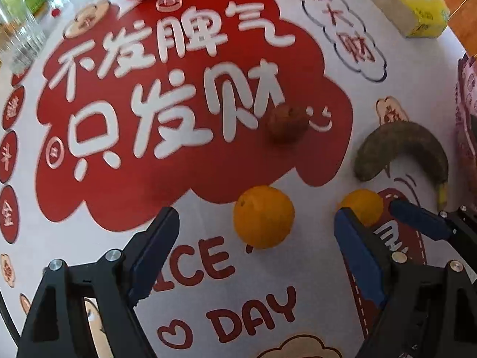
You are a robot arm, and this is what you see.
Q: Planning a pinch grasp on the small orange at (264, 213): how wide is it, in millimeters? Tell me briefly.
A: The real-world width of the small orange at (264, 213) is close to 38 mm.
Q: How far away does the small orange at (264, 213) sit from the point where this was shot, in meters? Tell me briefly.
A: The distance between the lens and the small orange at (264, 213) is 0.129 m.
